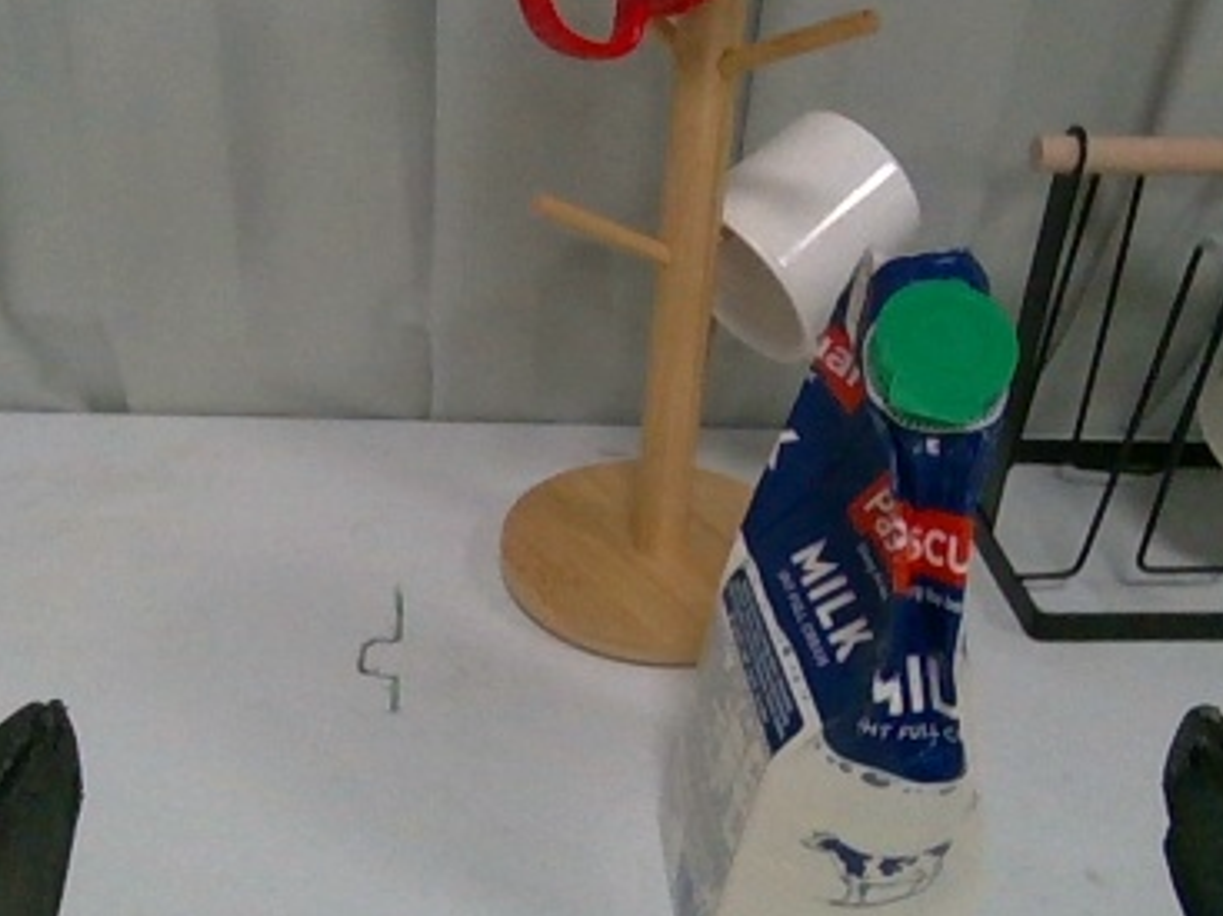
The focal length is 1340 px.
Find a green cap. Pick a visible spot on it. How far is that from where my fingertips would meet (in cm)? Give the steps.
Where the fingertips would meet: pixel (593, 718), depth ~ 10.2 cm
Green cap: pixel (938, 341), depth ~ 28.0 cm
Ahead = object depth - fingertip depth = 28.0 - 10.2 = 17.8 cm
Right of the fingertips ~ 8.8 cm
Down from the fingertips ~ -4.2 cm
Distance = sqrt(ahead**2 + right**2 + down**2) = sqrt(17.8**2 + 8.8**2 + (-4.2)**2) = 20.3 cm
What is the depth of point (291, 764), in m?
0.45
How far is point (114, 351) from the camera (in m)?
0.62
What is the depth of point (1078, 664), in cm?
50.1
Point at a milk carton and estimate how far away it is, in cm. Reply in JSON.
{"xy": [821, 801], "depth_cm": 31.5}
